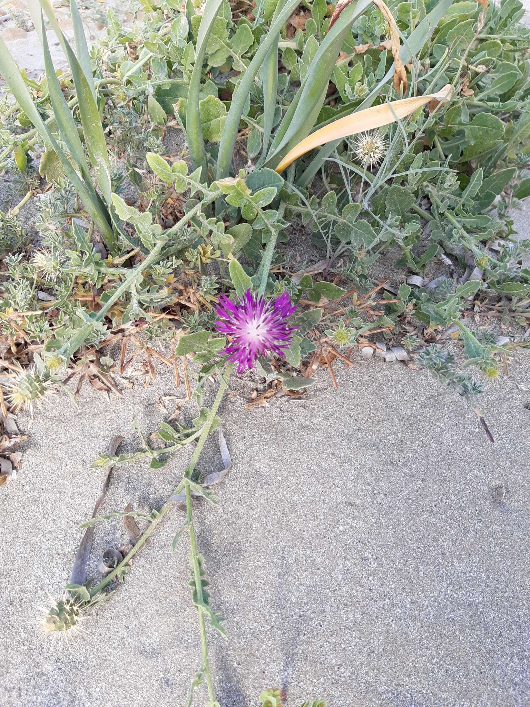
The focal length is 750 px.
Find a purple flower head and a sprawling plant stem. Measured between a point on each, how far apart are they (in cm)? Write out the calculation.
Purple flower head: at (254, 327), depth: about 42.2 cm
Sprawling plant stem: at (154, 254), depth: about 45.0 cm
Gap in the image plane: about 7.5 cm
Depth gap = 45.0 - 42.2 = 2.8 cm
Distance = sqrt(gap in the image plane^2 + depth gap^2) = sqrt(7.5^2 + 2.8^2) = 8.0 cm
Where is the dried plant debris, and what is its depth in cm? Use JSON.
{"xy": [90, 529], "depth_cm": 47.7}
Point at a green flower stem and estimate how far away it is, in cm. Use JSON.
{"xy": [169, 505], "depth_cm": 47.4}
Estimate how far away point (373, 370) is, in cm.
54.0
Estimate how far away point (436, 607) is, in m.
0.454
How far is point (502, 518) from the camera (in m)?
0.484
